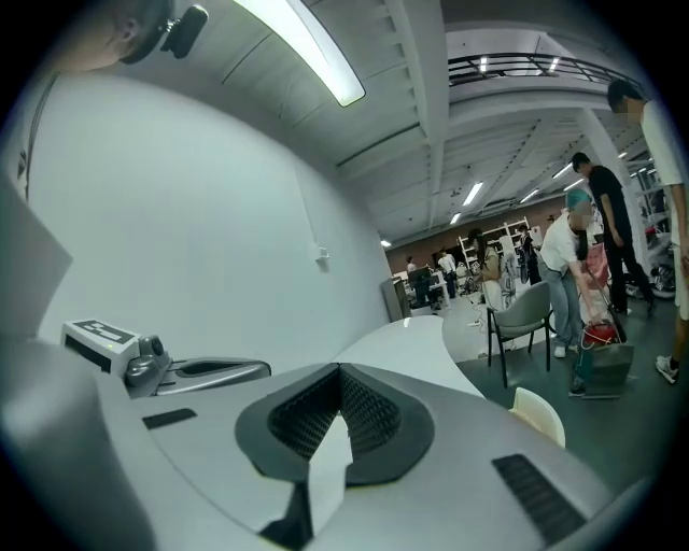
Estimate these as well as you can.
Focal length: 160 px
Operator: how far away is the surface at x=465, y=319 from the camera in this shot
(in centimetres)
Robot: 283.0
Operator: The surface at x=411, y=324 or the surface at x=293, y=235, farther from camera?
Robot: surface at x=411, y=324
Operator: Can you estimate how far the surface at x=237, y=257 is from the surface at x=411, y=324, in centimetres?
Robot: 100.3
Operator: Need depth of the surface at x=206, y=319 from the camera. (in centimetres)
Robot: 37.7
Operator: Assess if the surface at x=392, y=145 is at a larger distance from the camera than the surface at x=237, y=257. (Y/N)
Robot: Y
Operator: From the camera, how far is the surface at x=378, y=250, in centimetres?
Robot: 224.5
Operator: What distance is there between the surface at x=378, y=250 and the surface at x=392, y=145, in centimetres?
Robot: 133.0
